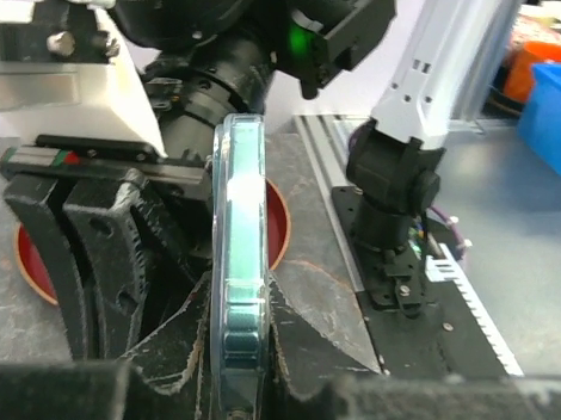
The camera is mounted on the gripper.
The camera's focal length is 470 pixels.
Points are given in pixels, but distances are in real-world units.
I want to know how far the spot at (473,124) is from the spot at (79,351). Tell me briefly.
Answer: Best guess: 783mm.
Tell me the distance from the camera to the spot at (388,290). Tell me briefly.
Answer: Depth: 489mm.
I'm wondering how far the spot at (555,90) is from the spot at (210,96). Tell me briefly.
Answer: Somewhere around 664mm.
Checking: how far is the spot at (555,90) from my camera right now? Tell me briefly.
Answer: Estimated at 697mm.
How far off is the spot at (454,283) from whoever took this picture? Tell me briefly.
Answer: Somewhere near 516mm.
